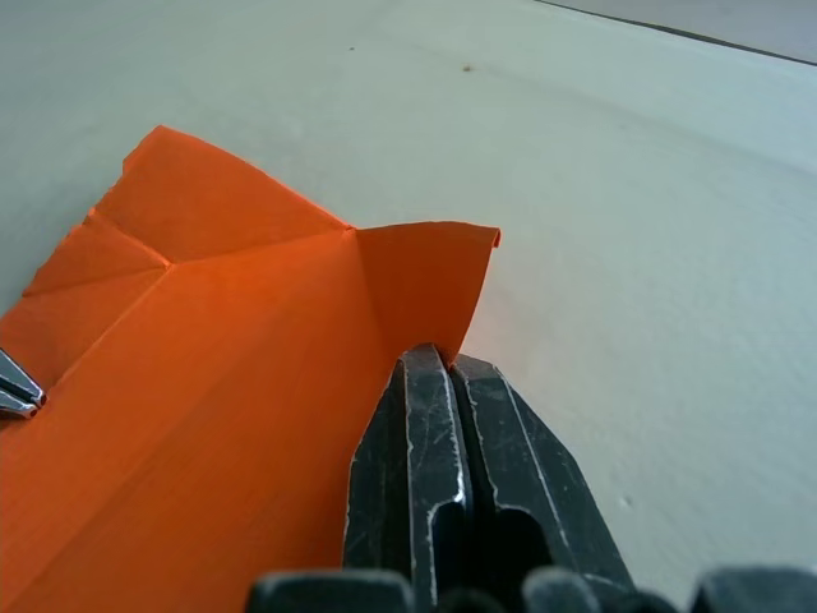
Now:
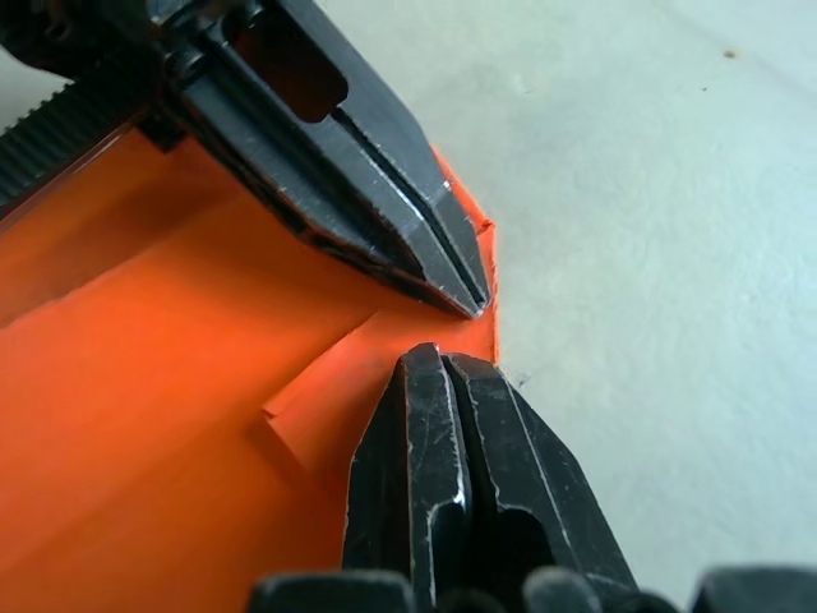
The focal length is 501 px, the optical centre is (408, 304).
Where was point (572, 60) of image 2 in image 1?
[344, 106]
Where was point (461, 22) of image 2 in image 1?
[253, 100]
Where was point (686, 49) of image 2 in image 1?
[437, 73]
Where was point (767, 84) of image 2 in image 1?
[502, 84]
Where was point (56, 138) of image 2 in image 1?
out of view
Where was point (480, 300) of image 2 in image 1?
moved
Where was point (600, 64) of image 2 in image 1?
[368, 103]
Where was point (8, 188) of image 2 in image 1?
moved
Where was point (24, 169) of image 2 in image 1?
moved
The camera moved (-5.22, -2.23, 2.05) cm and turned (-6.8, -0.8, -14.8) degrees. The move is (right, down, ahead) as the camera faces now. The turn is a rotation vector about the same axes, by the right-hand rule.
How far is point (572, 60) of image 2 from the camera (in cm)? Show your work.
In image 1: (344, 106)
Lens distortion: small
Without the rotation = (344, 106) rotated by (6.8, 0.8, 14.8) degrees = (411, 25)
Disparity in x = 411 - 572 = -161 px
Pixels from centre = 411 - 408 = 3 px
Depth = (focal length · move right - pixels from centre · move ahead) / disparity = (501 · (-5.22) - 3 · 2.05) / (-161) = (-2615.22 - 6.15) / (-161) = -2621.37 / (-161) = 16.3 cm
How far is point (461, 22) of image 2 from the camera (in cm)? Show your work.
In image 1: (253, 100)
Lens distortion: small
Without the rotation = (253, 100) rotated by (6.8, 0.8, 14.8) degrees = (320, -7)
Disparity in x = 320 - 461 = -141 px
Pixels from centre = 320 - 408 = -88 px
Depth = (focal length · move right - pixels from centre · move ahead) / disparity = (501 · (-5.22) - (-88) · 2.05) / (-141) = (-2615.22 - (-180.4)) / (-141) = -2434.82 / (-141) = 17.3 cm
